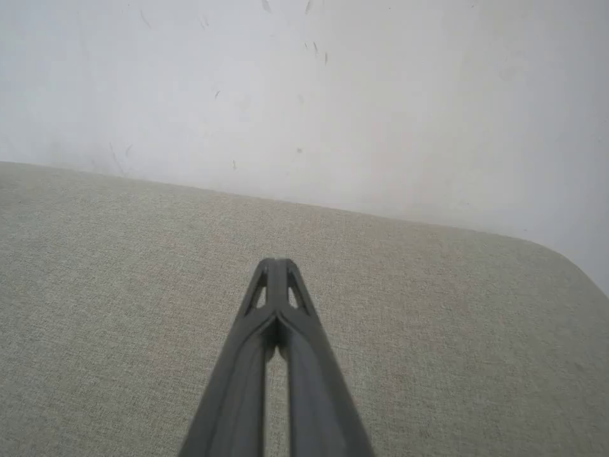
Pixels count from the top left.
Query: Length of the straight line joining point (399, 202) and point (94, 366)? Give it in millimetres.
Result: 530
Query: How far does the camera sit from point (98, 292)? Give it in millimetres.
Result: 272
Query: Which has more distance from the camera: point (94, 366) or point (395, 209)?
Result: point (395, 209)
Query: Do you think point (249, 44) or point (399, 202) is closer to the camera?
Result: point (249, 44)
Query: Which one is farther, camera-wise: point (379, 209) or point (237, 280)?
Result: point (379, 209)
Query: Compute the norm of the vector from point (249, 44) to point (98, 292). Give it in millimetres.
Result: 422
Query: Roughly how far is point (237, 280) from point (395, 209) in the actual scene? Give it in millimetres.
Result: 394
